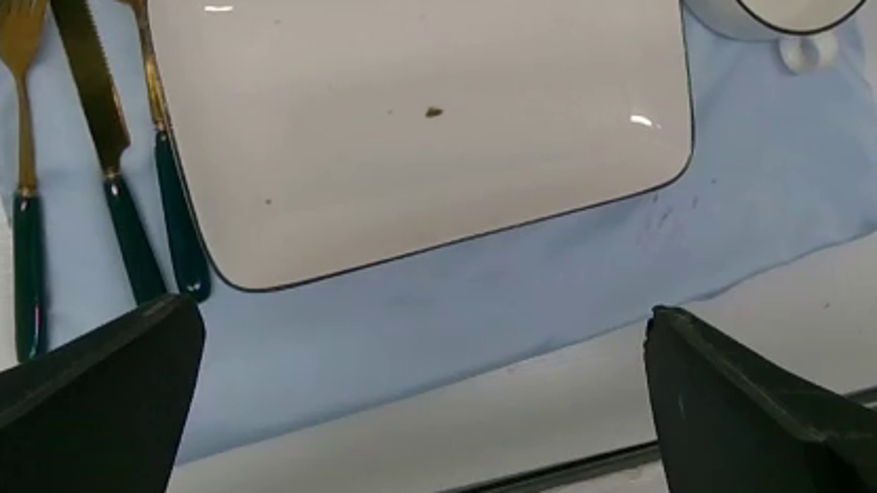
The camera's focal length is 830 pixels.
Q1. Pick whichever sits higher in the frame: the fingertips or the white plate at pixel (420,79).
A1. The white plate at pixel (420,79).

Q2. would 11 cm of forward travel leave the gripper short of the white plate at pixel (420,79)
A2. Yes.

